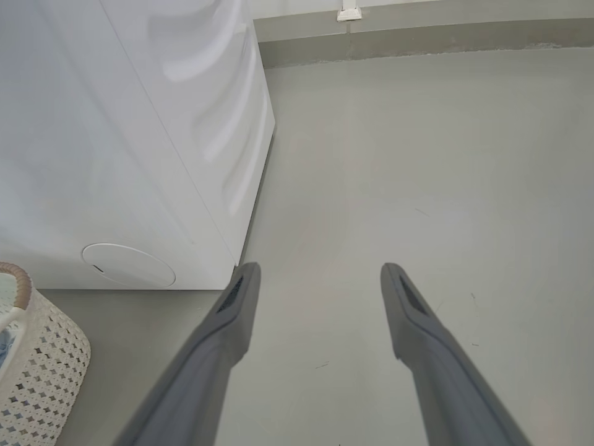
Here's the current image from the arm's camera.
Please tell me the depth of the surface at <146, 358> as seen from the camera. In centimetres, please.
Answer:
38.0
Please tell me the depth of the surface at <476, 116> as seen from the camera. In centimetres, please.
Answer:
60.0
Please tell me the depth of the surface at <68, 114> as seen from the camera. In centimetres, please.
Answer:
21.0
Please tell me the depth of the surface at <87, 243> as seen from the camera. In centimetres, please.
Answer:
33.9
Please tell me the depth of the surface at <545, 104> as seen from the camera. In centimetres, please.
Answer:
59.2
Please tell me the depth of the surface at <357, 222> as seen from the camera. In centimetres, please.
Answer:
46.8
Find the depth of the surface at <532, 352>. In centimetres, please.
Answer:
31.3
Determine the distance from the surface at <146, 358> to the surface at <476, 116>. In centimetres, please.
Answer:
70.2
